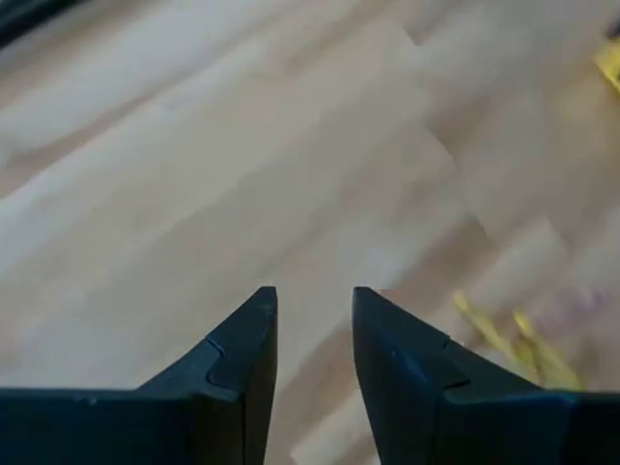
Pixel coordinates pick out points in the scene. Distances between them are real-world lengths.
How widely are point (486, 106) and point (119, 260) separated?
1.064 ft

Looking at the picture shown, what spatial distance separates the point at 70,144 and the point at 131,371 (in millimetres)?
170

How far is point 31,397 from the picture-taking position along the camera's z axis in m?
0.032

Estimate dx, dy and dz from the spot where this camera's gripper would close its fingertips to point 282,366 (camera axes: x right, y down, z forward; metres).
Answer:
(-0.023, 0.076, 0.189)

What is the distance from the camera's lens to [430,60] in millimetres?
367

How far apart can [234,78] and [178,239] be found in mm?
135

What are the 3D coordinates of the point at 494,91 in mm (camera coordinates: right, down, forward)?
(159, -123, 374)

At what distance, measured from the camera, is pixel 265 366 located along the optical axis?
0.074 m

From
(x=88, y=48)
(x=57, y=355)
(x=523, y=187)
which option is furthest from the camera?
(x=523, y=187)

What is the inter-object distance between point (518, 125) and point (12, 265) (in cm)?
41.4

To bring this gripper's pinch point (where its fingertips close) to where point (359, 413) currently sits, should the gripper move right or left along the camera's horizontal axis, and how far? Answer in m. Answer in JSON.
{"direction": "right", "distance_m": 0.033}

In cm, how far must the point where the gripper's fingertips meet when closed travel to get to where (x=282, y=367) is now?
20.5

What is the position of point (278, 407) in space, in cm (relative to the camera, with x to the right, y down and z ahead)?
(-2.3, 12.4, 29.3)

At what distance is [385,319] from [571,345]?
0.334 m

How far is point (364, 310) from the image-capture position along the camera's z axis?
9.2cm

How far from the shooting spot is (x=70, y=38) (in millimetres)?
306

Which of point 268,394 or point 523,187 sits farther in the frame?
point 523,187

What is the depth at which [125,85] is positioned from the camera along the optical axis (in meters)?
0.309

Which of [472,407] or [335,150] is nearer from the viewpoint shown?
[472,407]

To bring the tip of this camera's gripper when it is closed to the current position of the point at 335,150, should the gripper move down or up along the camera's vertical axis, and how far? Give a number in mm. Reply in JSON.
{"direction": "up", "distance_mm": 85}

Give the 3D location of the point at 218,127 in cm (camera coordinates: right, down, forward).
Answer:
(-7.1, -8.1, 31.9)

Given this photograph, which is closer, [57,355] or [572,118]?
[57,355]

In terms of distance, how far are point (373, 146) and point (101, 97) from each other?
0.702 ft

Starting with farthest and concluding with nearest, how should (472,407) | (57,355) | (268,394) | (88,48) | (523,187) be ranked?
(523,187) → (88,48) → (57,355) → (268,394) → (472,407)

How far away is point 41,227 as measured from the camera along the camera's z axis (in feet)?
0.920

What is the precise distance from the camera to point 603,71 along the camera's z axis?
39.3 centimetres

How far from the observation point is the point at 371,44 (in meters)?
0.358
